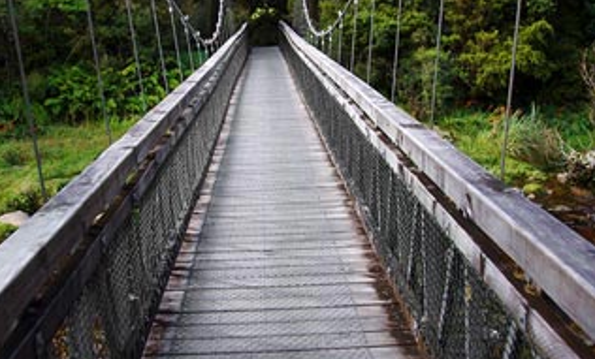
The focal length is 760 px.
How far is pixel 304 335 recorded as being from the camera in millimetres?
2372

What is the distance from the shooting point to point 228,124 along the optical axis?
755cm

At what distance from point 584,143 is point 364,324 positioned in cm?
1358

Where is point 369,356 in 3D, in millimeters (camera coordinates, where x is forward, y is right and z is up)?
(2205, 204, -504)

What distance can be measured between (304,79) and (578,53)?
9808mm

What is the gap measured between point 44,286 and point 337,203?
2.81 m

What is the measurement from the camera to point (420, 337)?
2.26 metres

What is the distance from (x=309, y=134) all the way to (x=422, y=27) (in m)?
11.0

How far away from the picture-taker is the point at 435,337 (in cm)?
207

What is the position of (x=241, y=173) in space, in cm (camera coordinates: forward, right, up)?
(510, -38, 4)

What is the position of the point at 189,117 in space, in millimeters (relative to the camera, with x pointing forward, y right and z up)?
(4124, -597, 342)

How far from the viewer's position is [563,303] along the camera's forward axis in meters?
1.16

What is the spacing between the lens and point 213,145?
6.15 m

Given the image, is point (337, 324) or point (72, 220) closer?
point (72, 220)

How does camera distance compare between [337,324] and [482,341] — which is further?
[337,324]

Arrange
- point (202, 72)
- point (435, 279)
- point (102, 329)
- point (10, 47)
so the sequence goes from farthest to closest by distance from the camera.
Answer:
point (10, 47) > point (202, 72) > point (435, 279) > point (102, 329)

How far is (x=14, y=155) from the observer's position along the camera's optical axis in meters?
15.1

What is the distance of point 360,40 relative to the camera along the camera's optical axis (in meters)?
18.4

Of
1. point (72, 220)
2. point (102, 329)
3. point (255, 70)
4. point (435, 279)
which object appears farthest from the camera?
point (255, 70)

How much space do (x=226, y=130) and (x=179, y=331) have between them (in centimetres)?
487

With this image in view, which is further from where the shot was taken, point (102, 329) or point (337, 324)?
point (337, 324)

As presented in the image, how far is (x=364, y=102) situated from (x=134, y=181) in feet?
4.40

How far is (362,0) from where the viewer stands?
61.1ft
